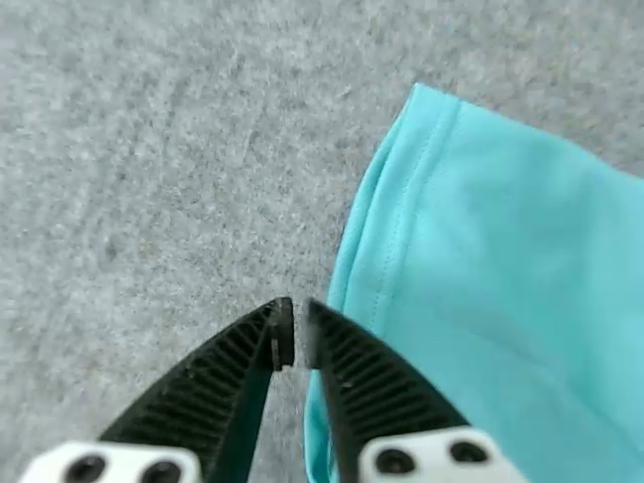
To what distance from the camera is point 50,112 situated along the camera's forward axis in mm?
183

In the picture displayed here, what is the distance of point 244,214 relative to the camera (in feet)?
0.607

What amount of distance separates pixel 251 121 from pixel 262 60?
26 millimetres

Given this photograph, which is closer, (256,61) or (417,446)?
(417,446)

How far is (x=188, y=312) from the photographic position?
182 millimetres

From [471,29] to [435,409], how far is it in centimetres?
16.8

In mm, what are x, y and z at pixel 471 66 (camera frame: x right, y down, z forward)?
(67, -71, 194)

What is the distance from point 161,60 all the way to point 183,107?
0.021 meters

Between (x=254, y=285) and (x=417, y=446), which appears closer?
(x=417, y=446)

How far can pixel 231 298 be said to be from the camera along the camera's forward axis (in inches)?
7.20

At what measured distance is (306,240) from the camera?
18.5 centimetres

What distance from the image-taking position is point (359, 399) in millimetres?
89

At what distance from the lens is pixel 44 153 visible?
0.596 feet

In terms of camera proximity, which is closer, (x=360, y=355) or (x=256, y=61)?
(x=360, y=355)

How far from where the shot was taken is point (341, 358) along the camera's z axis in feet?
0.336

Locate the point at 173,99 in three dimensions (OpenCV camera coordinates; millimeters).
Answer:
(-56, -56, 186)

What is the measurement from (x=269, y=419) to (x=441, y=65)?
16.1 cm

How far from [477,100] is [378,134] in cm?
4.4

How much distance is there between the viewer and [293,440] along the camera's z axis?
0.594 feet

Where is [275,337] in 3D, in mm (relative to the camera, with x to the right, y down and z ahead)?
(-9, 26, 118)

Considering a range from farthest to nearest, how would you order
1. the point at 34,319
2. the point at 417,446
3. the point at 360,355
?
the point at 34,319 → the point at 360,355 → the point at 417,446

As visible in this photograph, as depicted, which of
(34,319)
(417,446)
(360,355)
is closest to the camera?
(417,446)

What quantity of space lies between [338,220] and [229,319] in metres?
0.059
